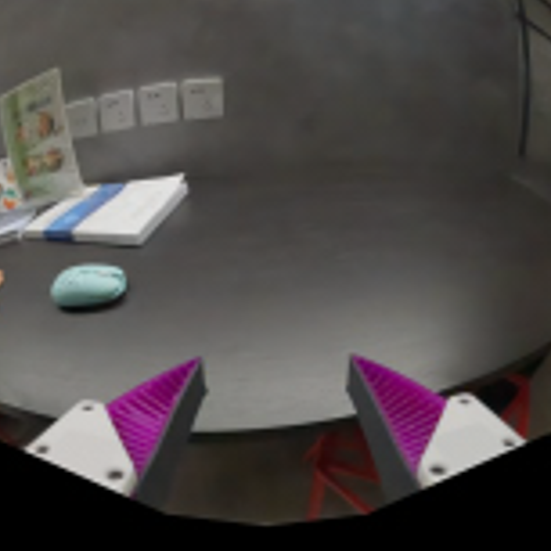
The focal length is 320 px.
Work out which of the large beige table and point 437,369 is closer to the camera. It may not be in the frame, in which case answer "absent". absent
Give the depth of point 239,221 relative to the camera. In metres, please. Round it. ~0.51 metres.
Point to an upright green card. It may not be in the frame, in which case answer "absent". 37,127
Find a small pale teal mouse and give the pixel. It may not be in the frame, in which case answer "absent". 91,286
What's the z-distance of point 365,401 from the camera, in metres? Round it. ~0.13 metres.
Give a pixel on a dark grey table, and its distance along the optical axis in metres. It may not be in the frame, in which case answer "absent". 333,235, 0.47 metres
